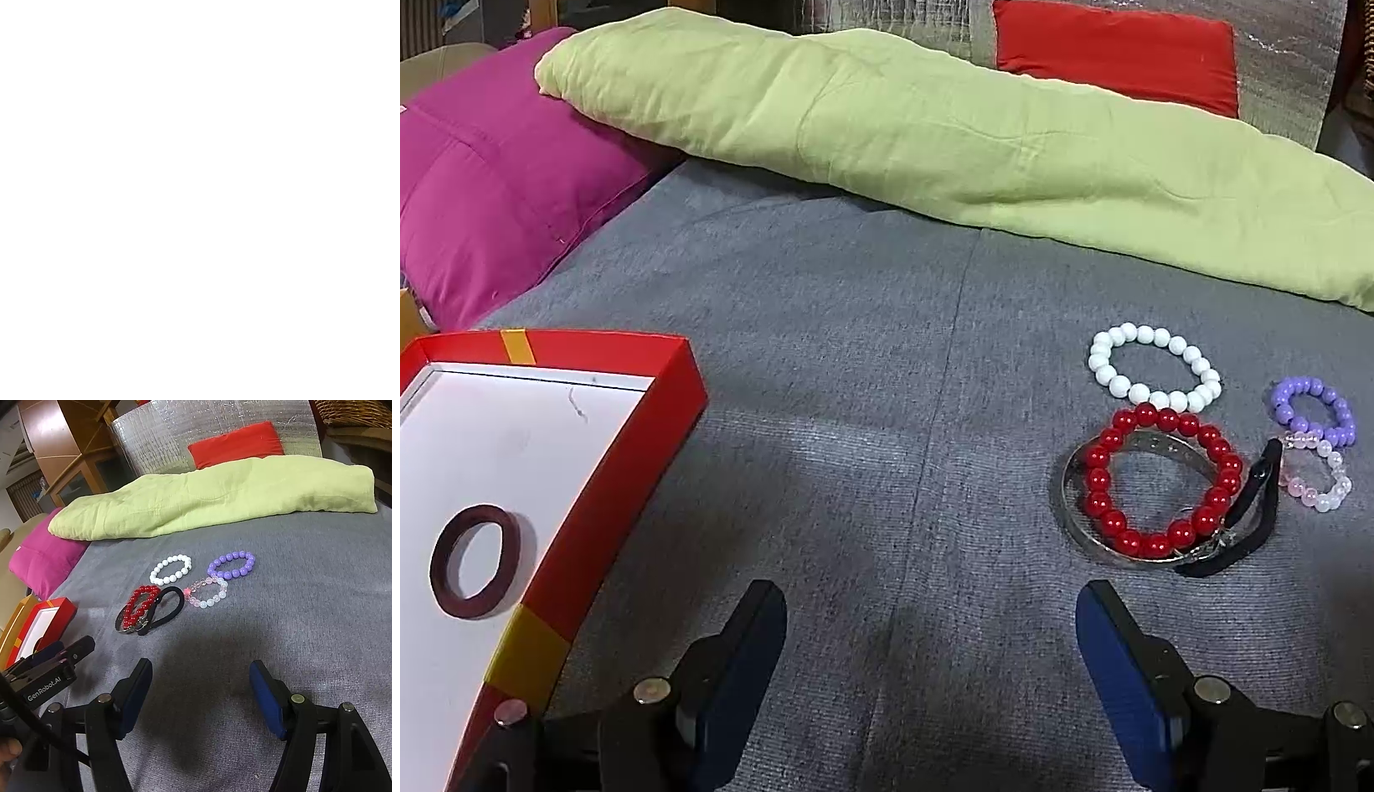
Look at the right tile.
**Which one is closer to the lens, the surface at column 1240, row 65 or the light green folded blanket seen at column 1011, row 156, in this image?**
The light green folded blanket seen at column 1011, row 156.

**What's the length of the vector from the surface at column 1242, row 362 to the red cushion seen at column 1122, row 52?**
0.681 m.

**i need the depth for the red cushion seen at column 1122, row 52**
0.619 m.

